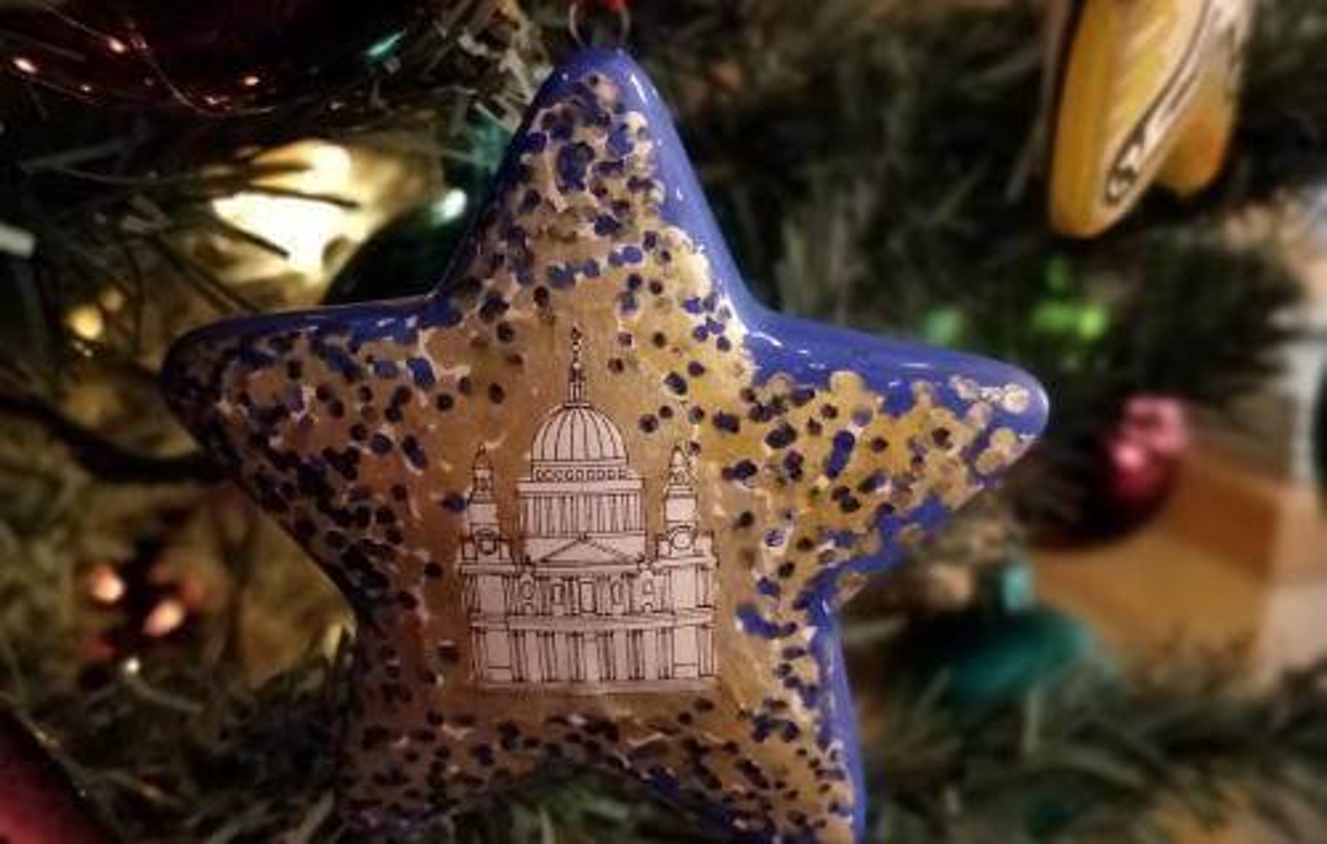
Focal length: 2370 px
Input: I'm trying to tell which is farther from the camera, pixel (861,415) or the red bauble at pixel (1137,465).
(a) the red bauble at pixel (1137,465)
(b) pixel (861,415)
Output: (a) the red bauble at pixel (1137,465)
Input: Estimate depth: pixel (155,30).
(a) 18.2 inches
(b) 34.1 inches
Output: (a) 18.2 inches
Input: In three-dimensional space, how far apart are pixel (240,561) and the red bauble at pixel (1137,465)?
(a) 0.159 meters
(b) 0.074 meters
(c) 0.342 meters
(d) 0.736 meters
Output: (c) 0.342 meters
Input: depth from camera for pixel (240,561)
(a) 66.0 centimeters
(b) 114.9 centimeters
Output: (a) 66.0 centimeters
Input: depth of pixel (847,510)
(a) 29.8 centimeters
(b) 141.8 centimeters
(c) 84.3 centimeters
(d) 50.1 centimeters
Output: (d) 50.1 centimeters
